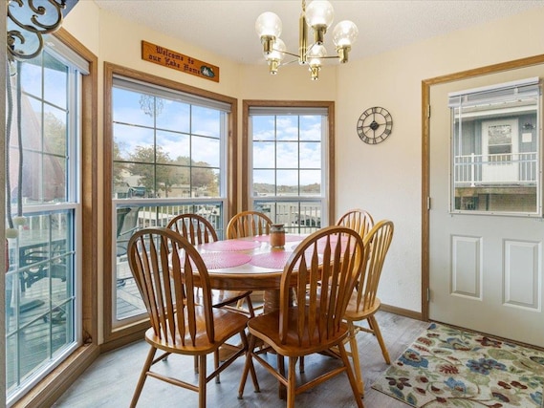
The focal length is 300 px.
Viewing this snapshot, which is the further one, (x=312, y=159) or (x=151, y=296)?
(x=312, y=159)

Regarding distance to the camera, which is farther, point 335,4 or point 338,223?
point 338,223

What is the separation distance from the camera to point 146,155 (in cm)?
254

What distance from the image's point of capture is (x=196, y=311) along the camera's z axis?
5.72ft

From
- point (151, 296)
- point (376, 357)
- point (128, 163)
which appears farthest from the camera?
point (128, 163)

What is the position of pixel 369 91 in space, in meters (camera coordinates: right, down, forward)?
(0.94, -1.08, 2.89)

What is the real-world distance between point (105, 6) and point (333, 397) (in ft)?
9.48

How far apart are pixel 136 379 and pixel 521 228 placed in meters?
2.80

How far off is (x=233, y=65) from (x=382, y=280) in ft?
8.35

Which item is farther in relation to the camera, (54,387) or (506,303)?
(506,303)

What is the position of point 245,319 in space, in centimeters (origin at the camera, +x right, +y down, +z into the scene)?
(-14, 61, 160)

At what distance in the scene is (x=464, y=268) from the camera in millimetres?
2410

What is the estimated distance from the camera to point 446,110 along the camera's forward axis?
2468 mm

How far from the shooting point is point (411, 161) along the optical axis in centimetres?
265

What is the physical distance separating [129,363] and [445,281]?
2.48m

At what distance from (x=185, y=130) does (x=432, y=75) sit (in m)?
2.20

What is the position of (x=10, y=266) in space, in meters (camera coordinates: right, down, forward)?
(-1.25, 0.30, 1.51)

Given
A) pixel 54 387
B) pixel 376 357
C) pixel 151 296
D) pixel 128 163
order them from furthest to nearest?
pixel 128 163 > pixel 376 357 > pixel 54 387 > pixel 151 296

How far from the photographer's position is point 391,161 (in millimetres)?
2773

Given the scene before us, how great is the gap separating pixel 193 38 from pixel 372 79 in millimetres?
1658

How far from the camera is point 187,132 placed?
2800mm

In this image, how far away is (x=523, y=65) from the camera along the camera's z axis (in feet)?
6.95

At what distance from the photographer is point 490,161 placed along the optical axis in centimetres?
229
